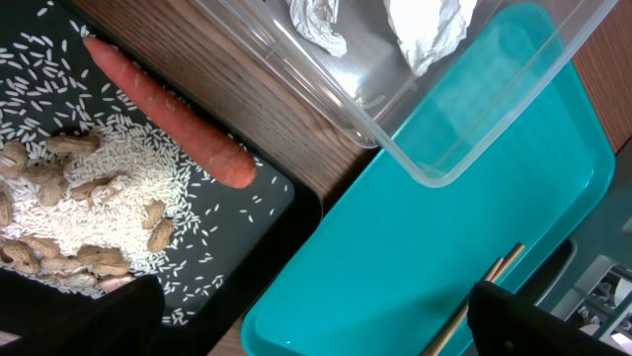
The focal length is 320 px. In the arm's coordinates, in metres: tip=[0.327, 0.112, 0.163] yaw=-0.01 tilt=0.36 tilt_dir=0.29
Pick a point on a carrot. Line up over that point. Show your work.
Carrot: at (204, 142)
Going straight down, the gripper lands at: (245, 160)
Gap right in the image ~ -0.025 m
Gap up in the image ~ 0.014 m
Image right, in the arm's axes = (cos(yaw), sin(yaw)) = (cos(-0.01), sin(-0.01)) = (1.000, -0.010)
Image up, in the arm's axes = (-sin(yaw), cos(yaw)) = (0.010, 1.000)
Move = gap right * image right + gap up * image up = -0.025 * (1.000, -0.010) + 0.014 * (0.010, 1.000) = (-0.025, 0.014) m
Goal = tip + move = (0.327, 0.112) + (-0.025, 0.014) = (0.302, 0.126) m
Distance to move = sqrt((-0.025)**2 + 0.014**2) = 0.029 m
Already lined up (within 0.02 m)? 0.029 >= 0.02, so no
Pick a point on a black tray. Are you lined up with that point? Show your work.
Black tray: at (42, 306)
Going straight down, the gripper lands at: (245, 160)
Gap right in the image ~ -0.148 m
Gap up in the image ~ -0.100 m
Image right, in the arm's axes = (cos(yaw), sin(yaw)) = (cos(-0.01), sin(-0.01)) = (1.000, -0.010)
Image up, in the arm's axes = (-sin(yaw), cos(yaw)) = (0.010, 1.000)
Move = gap right * image right + gap up * image up = -0.148 * (1.000, -0.010) + (-0.100) * (0.010, 1.000) = (-0.149, -0.099) m
Goal = tip + move = (0.327, 0.112) + (-0.149, -0.099) = (0.178, 0.013) m
Distance to move = sqrt((-0.149)**2 + (-0.099)**2) = 0.179 m
Lined up (within 0.02 m)? 0.179 >= 0.02, so no
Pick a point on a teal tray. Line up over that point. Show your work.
Teal tray: at (362, 298)
Going straight down, the gripper lands at: (245, 160)
Gap right in the image ~ 0.116 m
Gap up in the image ~ -0.171 m
Image right, in the arm's axes = (cos(yaw), sin(yaw)) = (cos(-0.01), sin(-0.01)) = (1.000, -0.010)
Image up, in the arm's axes = (-sin(yaw), cos(yaw)) = (0.010, 1.000)
Move = gap right * image right + gap up * image up = 0.116 * (1.000, -0.010) + (-0.171) * (0.010, 1.000) = (0.114, -0.172) m
Goal = tip + move = (0.327, 0.112) + (0.114, -0.172) = (0.441, -0.060) m
Distance to move = sqrt(0.114**2 + (-0.172)**2) = 0.206 m
Already lined up (within 0.02 m)? 0.206 >= 0.02, so no
